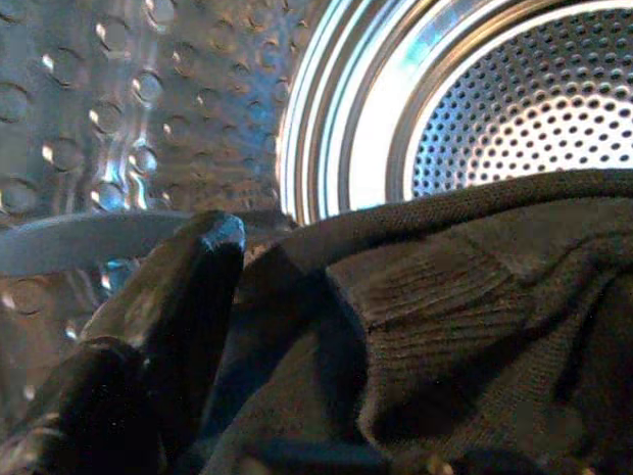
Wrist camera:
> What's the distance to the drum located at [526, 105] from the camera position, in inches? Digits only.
17.3
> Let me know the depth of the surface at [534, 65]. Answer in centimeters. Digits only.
42.5
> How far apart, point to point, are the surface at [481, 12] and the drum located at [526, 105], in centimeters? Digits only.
10.7
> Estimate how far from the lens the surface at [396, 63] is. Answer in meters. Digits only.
0.469
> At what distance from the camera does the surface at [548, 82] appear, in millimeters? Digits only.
423
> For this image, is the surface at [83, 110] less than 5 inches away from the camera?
no
